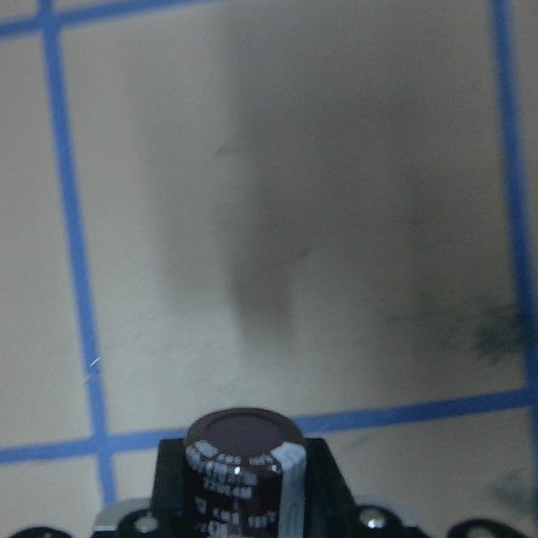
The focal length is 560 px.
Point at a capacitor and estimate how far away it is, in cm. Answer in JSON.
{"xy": [246, 454], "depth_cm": 13.5}
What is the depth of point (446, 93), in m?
0.305
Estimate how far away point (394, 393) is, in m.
0.312
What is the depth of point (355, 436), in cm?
31.5
